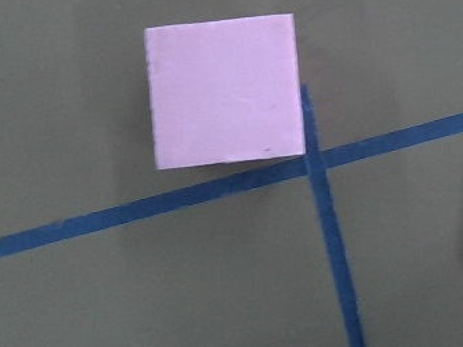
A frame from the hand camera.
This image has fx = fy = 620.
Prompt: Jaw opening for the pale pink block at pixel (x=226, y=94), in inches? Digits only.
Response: 2.4

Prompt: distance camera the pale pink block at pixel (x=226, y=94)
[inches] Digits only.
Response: 10.3

